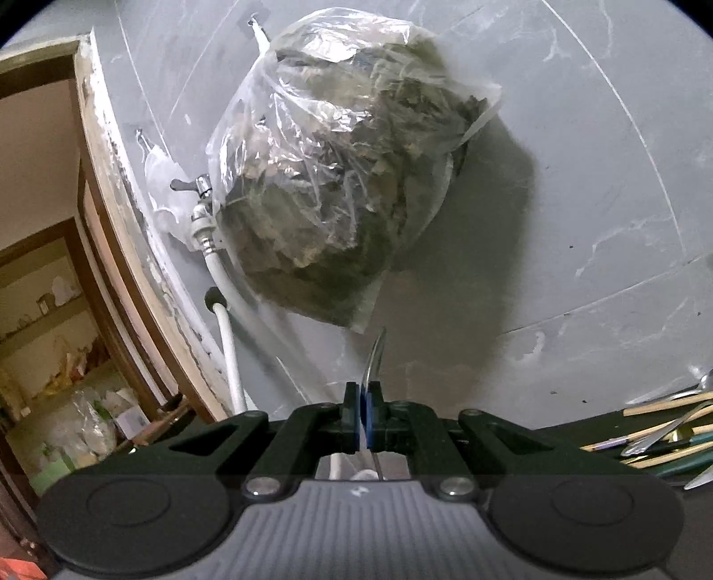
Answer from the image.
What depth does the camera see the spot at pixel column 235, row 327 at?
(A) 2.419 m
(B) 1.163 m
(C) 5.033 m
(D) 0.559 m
(D)
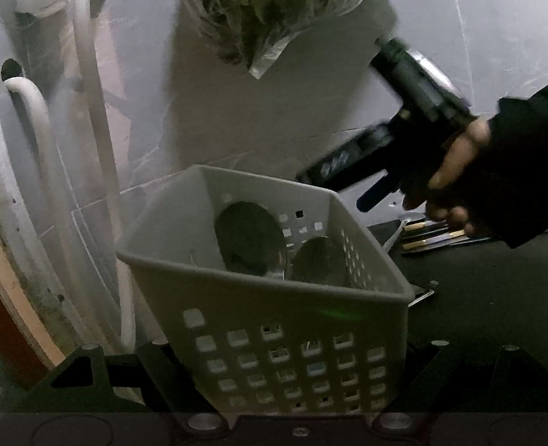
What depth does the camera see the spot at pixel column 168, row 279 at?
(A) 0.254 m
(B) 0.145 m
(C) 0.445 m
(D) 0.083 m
(D)
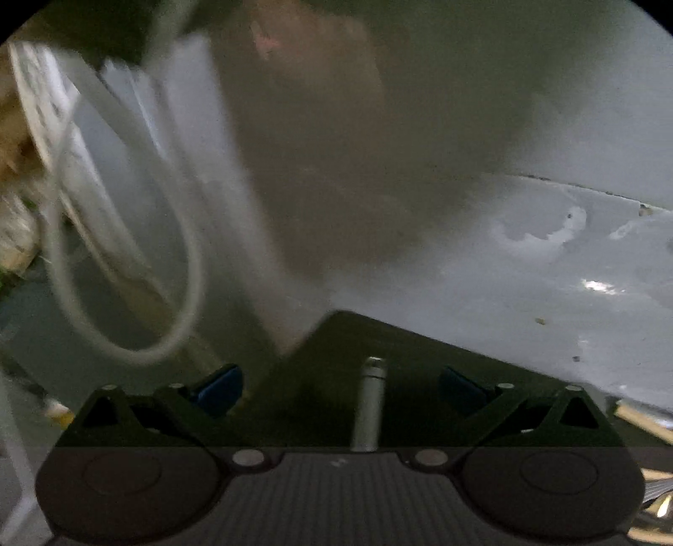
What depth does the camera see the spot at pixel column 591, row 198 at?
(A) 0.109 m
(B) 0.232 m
(A)
